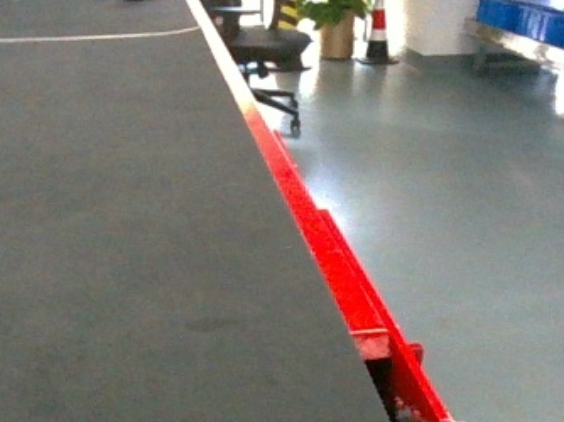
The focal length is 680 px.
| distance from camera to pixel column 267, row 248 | 0.644 m |
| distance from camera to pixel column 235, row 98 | 1.107 m |
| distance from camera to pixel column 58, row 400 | 0.440 m |
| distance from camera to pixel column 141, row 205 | 0.738 m |
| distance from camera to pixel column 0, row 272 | 0.595 m |
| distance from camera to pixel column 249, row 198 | 0.755 m |
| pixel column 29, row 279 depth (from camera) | 0.586 m |
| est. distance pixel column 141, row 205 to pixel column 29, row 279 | 0.178 m |
